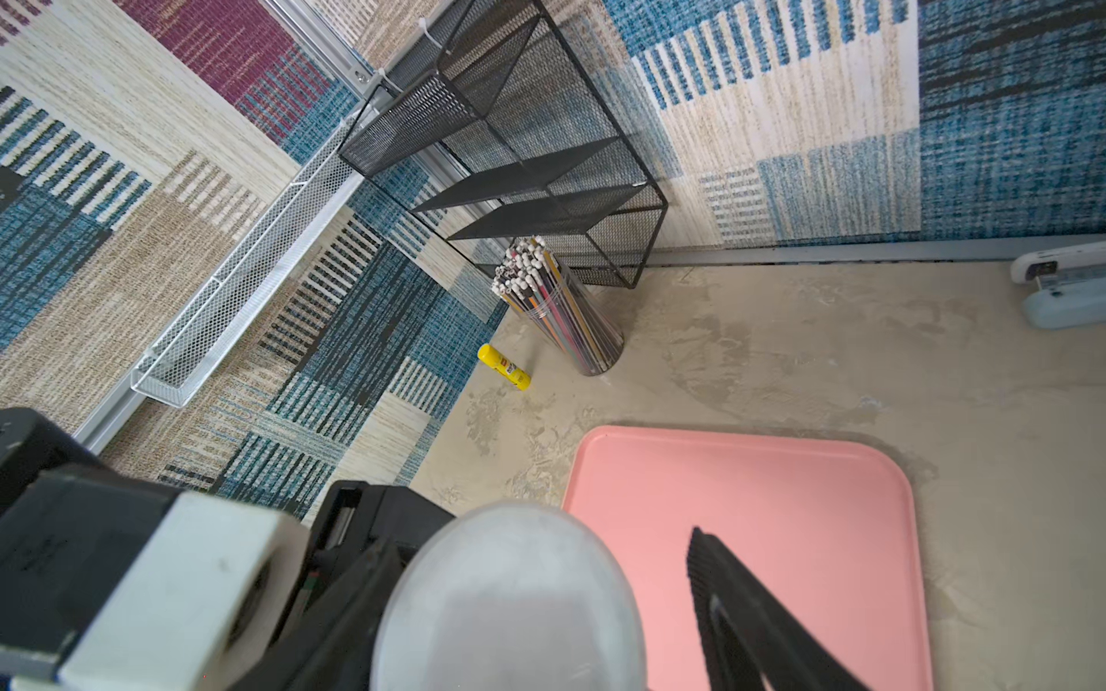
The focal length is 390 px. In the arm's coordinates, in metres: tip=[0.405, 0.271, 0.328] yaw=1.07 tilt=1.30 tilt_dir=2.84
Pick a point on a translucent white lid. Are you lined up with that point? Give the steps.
Translucent white lid: pixel (507, 599)
Going straight down, the gripper lands at: (548, 563)
Error right in the picture ≈ -0.002 m
Error up in the picture ≈ -0.009 m
Picture right, in the arm's axes = (cos(yaw), sin(yaw)) = (cos(1.07), sin(1.07)) = (0.480, 0.877)
Picture up, in the arm's axes = (-sin(yaw), cos(yaw)) = (-0.877, 0.480)
Move = error right · picture right + error up · picture up = -0.002 · (0.480, 0.877) + (-0.009) · (-0.877, 0.480) = (0.007, -0.006) m
Target = tip + move = (0.405, 0.271) + (0.007, -0.006) = (0.412, 0.265) m
Length of the move = √(0.007² + (-0.006)²) = 0.009 m
Lined up (within 0.02 m)? 0.009 < 0.02, so yes
